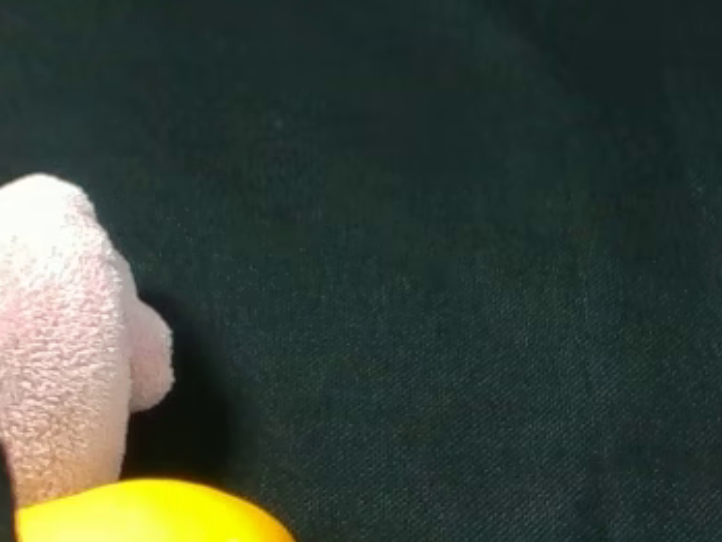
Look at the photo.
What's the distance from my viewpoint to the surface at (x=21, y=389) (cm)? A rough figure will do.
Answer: ~38 centimeters
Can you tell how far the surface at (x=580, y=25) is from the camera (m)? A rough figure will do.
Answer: ~0.58 meters
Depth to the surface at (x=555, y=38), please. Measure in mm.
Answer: ~575 millimeters
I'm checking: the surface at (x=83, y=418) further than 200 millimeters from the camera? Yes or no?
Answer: yes
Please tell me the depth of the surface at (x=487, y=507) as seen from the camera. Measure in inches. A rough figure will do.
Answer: ~17 inches
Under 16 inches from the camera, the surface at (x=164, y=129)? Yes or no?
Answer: no
